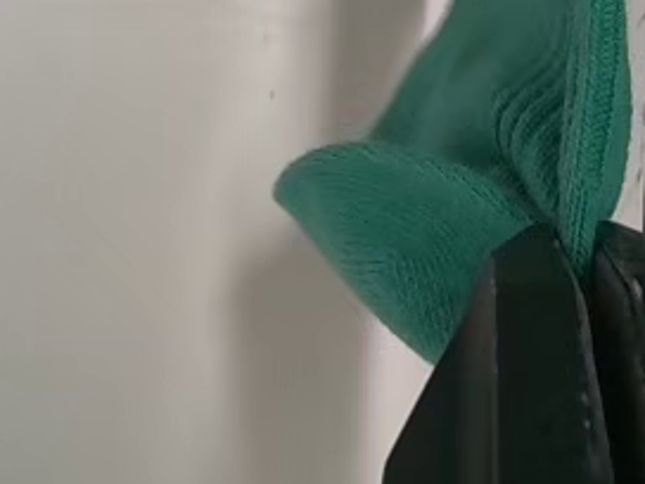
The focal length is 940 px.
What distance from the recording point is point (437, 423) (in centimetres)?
6.8

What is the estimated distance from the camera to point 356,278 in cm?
12.1

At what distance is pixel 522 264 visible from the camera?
0.080 m

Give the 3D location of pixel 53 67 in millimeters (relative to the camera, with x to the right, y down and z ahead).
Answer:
(-50, -34, 188)

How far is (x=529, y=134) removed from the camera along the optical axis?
0.099m

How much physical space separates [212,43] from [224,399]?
70 millimetres

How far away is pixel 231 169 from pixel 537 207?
98mm

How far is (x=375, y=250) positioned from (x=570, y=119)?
0.032 metres

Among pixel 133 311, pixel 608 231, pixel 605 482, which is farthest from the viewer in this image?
pixel 133 311

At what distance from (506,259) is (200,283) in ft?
0.347

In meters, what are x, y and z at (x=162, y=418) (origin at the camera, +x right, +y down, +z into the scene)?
(-0.027, 0.030, 0.173)

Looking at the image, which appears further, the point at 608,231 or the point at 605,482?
the point at 608,231

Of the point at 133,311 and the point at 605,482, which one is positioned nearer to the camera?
the point at 605,482

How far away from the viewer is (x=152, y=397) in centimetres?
17.4

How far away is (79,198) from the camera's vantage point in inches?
7.15

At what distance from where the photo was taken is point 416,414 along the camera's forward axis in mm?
72

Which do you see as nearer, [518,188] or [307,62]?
[518,188]

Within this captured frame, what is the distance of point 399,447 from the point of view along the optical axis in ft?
0.229

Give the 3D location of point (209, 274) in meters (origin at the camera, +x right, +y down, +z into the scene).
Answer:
(-0.020, 0.005, 0.181)

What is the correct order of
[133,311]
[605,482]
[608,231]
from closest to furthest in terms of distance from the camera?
1. [605,482]
2. [608,231]
3. [133,311]

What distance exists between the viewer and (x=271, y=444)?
17.4 cm

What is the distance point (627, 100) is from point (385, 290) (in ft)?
0.122
